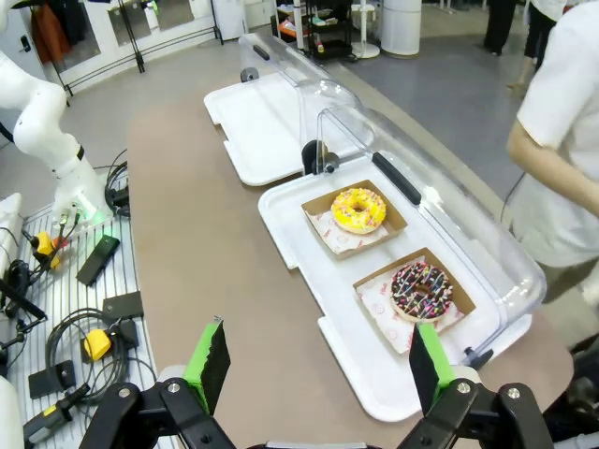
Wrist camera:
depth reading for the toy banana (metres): no toy banana visible
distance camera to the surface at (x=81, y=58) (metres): 2.82
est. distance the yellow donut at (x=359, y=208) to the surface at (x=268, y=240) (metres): 0.17
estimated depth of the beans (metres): not visible
